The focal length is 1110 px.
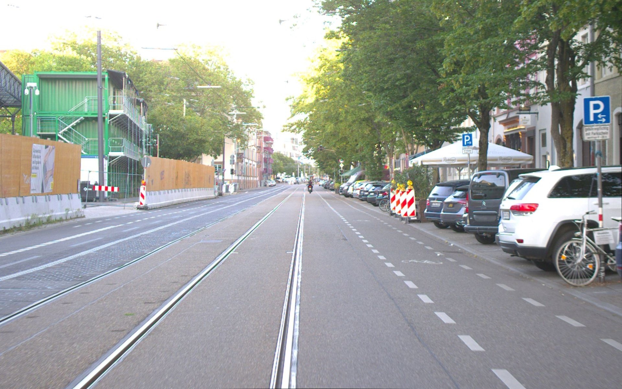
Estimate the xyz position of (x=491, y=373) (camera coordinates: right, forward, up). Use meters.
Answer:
(1.48, 8.96, -1.47)

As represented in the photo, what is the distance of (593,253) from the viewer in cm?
1633

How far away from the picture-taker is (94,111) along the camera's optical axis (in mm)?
74764

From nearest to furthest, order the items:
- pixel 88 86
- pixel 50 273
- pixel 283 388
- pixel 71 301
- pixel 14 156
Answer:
pixel 283 388 < pixel 71 301 < pixel 50 273 < pixel 14 156 < pixel 88 86

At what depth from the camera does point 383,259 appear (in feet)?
70.7

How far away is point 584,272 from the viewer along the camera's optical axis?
16.3 meters

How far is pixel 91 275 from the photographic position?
17.7 m

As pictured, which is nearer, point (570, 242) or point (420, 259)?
point (570, 242)

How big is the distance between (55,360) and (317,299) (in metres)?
5.30

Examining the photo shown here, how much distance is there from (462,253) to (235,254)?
5.26m

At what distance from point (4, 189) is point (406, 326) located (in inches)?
974

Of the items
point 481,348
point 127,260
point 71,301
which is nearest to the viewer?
point 481,348

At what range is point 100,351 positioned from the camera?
32.3 ft

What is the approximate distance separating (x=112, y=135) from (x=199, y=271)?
54.7m

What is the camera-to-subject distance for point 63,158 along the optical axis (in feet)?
135

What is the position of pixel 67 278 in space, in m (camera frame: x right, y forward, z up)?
(-3.70, 17.02, -1.34)

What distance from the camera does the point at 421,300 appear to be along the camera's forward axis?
14.4 metres

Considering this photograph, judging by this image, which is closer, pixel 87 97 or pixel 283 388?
pixel 283 388

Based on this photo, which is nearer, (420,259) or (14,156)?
(420,259)

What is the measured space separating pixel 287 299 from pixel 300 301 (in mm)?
166

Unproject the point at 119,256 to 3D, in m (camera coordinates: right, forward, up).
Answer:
(-3.74, 21.91, -1.30)

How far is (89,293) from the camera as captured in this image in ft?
48.5

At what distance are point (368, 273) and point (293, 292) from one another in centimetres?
366
